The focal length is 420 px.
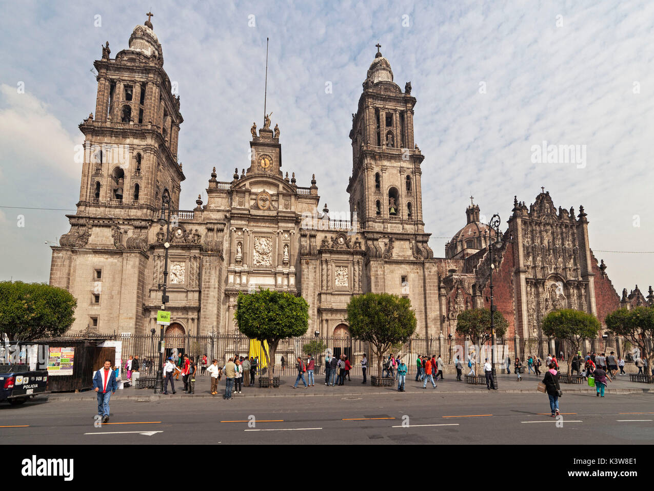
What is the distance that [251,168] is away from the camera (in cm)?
4123

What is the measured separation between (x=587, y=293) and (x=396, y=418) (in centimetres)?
4078

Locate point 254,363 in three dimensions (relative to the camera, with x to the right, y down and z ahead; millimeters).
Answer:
(-4182, 6763, 23946)

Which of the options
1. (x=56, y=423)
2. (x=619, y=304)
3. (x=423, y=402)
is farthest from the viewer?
(x=619, y=304)

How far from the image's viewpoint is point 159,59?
44.7 metres

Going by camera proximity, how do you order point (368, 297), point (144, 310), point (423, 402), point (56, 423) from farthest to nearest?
point (144, 310) → point (368, 297) → point (423, 402) → point (56, 423)

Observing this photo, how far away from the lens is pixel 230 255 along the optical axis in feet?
127

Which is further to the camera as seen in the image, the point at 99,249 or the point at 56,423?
the point at 99,249

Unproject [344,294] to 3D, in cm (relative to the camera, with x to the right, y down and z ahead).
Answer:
(162, 454, 3859)

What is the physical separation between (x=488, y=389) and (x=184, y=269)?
1055 inches

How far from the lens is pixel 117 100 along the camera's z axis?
3983 centimetres

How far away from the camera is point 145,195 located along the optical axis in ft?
125

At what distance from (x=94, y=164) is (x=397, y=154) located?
29068mm

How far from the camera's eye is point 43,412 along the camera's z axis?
45.4 feet

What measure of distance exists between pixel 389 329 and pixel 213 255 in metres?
19.5

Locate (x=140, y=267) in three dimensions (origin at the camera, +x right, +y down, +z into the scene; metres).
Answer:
(-15.93, 1.87, 35.72)

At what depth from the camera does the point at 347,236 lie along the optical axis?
40.2 metres

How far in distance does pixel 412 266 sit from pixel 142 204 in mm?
25762

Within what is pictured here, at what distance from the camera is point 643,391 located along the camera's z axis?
20225 millimetres

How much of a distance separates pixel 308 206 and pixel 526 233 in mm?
23190

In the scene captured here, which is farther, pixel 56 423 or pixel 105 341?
pixel 105 341

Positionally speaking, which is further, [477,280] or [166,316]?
[477,280]

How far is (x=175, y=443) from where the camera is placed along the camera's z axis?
8.34 meters
